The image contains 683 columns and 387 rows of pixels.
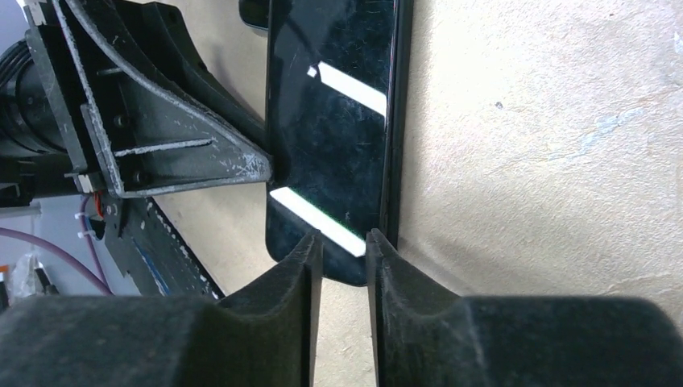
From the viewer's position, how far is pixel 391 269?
97mm

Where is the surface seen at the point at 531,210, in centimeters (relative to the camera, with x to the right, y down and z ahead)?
(7.1, 0.4, 13.4)

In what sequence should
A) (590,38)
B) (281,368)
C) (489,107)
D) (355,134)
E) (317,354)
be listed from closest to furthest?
(281,368), (590,38), (489,107), (355,134), (317,354)

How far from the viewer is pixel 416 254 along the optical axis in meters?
0.167

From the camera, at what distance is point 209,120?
172mm

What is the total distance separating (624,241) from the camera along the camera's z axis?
11.7 cm

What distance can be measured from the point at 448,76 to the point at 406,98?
2.1 centimetres

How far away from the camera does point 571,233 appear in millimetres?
127

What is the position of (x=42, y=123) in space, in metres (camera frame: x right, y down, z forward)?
(-0.169, -0.042, 0.191)

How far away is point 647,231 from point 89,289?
64.5cm

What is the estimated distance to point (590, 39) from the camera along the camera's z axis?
0.379 feet

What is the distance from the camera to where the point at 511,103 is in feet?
0.438

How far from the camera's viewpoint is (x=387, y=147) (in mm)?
155

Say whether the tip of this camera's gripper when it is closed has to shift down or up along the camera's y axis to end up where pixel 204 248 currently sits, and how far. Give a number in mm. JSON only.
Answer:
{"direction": "down", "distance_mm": 27}

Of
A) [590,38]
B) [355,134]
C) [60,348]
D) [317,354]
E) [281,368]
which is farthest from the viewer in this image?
[317,354]

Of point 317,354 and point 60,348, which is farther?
point 317,354

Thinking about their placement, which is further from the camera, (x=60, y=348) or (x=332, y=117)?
(x=332, y=117)

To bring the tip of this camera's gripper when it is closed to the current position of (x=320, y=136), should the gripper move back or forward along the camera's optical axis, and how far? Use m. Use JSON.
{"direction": "forward", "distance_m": 0.026}

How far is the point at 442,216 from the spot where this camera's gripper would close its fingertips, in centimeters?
4.5

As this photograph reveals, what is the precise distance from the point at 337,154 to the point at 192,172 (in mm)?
79

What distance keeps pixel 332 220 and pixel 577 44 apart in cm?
12.3

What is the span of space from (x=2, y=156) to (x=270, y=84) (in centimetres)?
19.0

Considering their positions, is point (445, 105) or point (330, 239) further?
point (330, 239)

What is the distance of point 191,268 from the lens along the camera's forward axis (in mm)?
311

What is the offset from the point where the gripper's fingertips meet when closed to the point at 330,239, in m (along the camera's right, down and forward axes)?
(-0.007, 0.005, 0.029)

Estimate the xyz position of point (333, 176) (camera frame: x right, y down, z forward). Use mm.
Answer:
(-7, -11, 171)

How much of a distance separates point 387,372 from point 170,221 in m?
0.307
